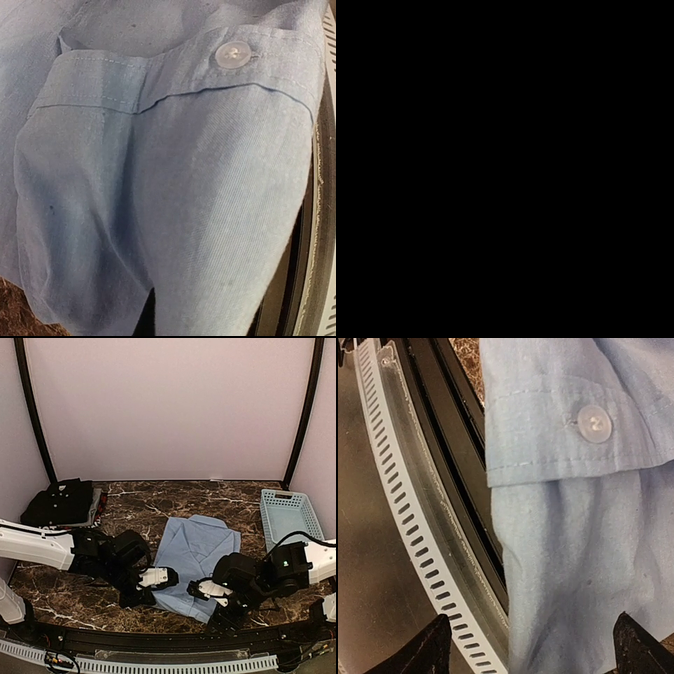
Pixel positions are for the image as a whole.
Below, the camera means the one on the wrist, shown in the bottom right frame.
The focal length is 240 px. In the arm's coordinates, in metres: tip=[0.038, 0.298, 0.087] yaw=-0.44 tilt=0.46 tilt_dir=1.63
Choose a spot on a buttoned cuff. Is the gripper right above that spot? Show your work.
Buttoned cuff: pixel (595, 423)
Going straight down, the gripper lands at: (532, 628)
Gap right in the image ≈ 0.023 m
Gap up in the image ≈ 0.077 m
Image right, in the arm's axes = (cos(yaw), sin(yaw)) = (cos(-0.44), sin(-0.44)) = (0.905, -0.426)
Image up, in the arm's axes = (-sin(yaw), cos(yaw)) = (0.426, 0.905)
Move = gap right * image right + gap up * image up = 0.023 * (0.905, -0.426) + 0.077 * (0.426, 0.905) = (0.054, 0.060) m
Target = tip + move = (0.038, 0.298) + (0.054, 0.060) = (0.092, 0.358) m
Length of the move = sqrt(0.054^2 + 0.060^2) = 0.081 m
Lined up (within 0.02 m)? 0.081 >= 0.02, so no
